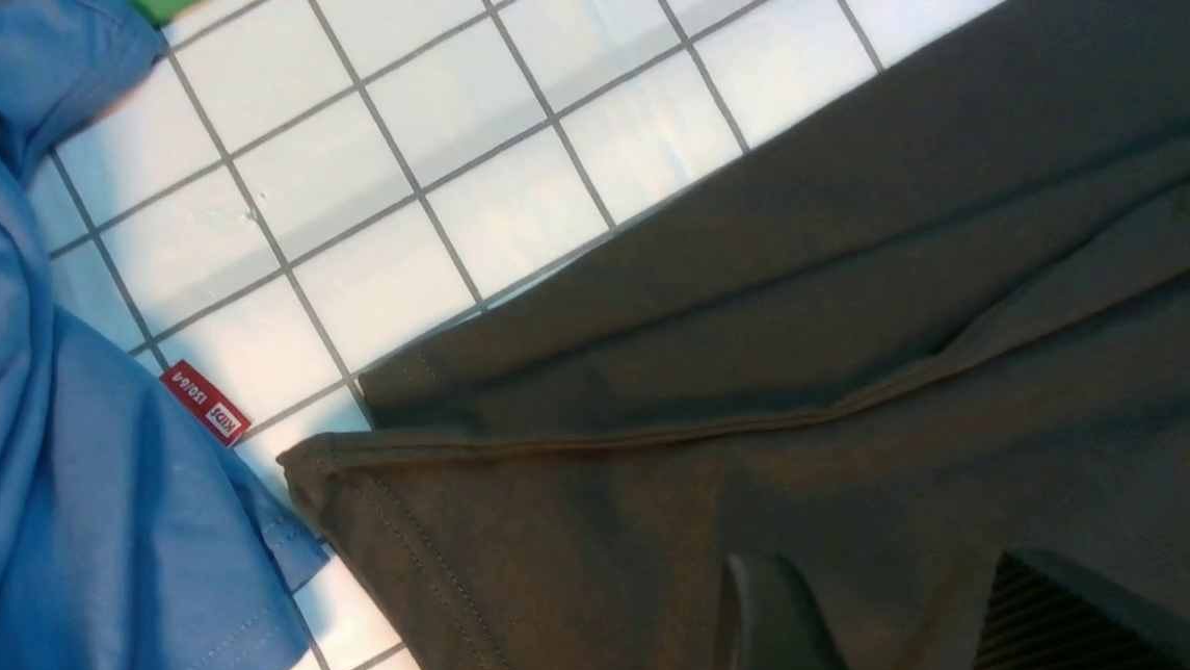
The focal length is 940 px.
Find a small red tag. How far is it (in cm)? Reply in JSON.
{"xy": [194, 391], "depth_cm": 28.5}
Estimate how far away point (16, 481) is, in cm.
26.0
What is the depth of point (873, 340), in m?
0.272
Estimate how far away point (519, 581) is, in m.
0.274
